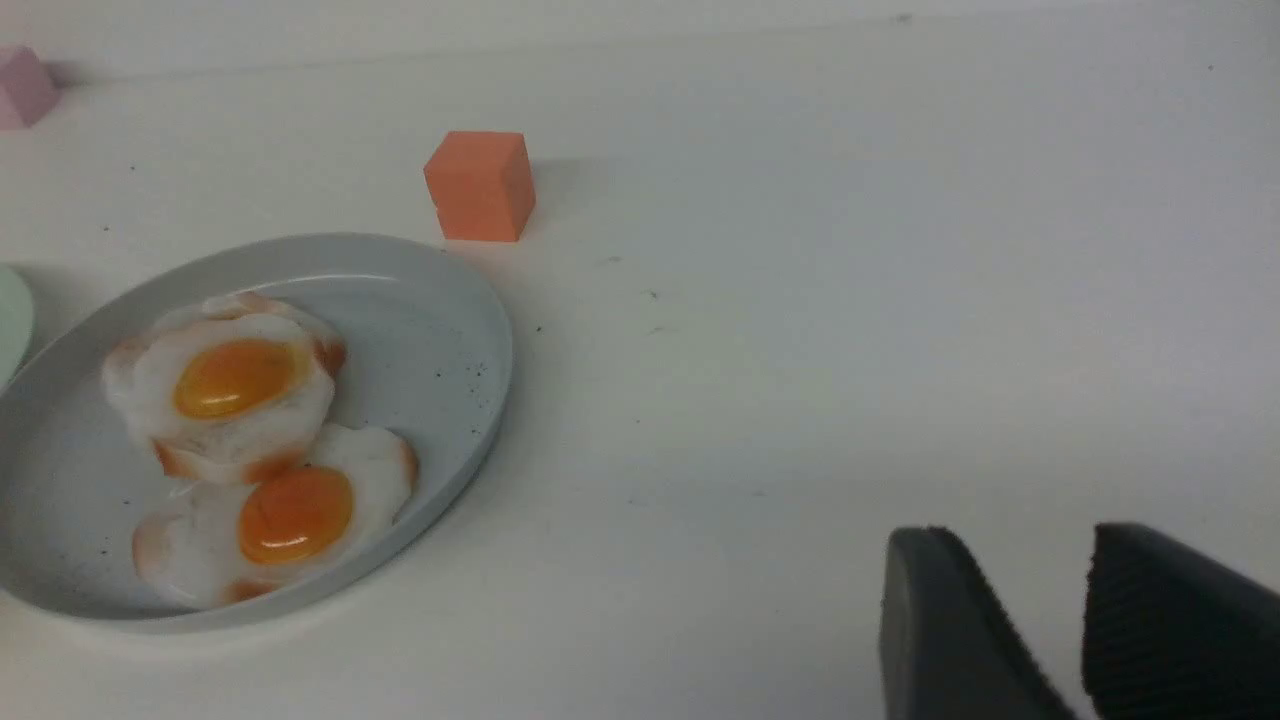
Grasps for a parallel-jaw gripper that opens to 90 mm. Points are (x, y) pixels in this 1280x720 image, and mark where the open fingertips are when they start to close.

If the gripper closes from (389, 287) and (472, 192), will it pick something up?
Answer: No

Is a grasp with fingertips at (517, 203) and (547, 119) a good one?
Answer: No

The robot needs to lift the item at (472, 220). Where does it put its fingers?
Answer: [[428, 201], [548, 205]]

